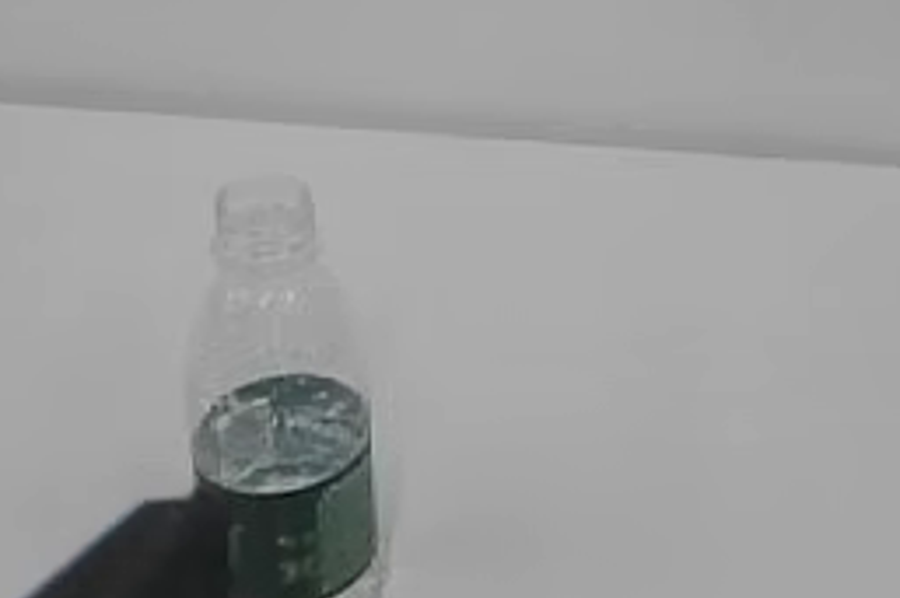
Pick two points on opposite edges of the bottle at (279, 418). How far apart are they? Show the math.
Physical size ≈ 5.4 cm
Edge pixels: (193, 427), (367, 409)
Size in pixels = √((367 − 193)² + (427 − 409)²) = 175 px
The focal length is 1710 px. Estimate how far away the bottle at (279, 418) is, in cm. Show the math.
Depth = focal length × physical size / size in pixels = 1710 × 5.4 / 175 = 52.8 cm
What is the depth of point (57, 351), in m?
0.71
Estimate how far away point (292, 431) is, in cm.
54.0
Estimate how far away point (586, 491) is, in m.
0.66
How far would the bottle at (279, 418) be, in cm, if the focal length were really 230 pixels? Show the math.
Depth = focal length × physical size / size in pixels = 230 × 5.4 / 175 = 7.1 cm
